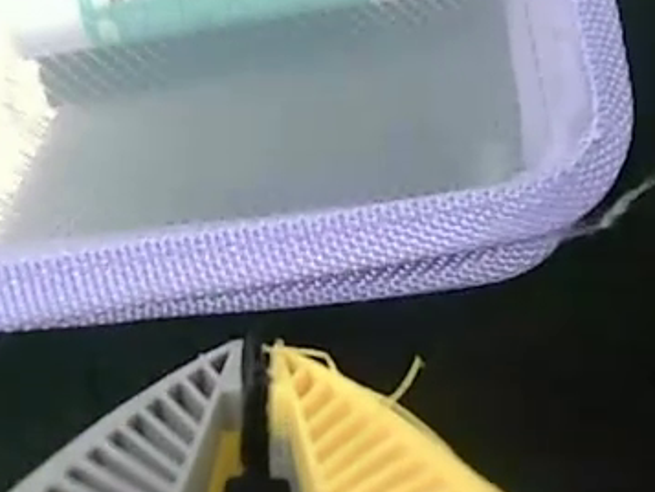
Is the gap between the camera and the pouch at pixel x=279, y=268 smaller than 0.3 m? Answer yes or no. Yes.
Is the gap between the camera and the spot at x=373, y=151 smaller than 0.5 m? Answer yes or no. Yes.
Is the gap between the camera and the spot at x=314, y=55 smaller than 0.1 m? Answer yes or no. No.
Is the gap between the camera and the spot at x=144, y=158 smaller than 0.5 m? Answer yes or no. Yes.
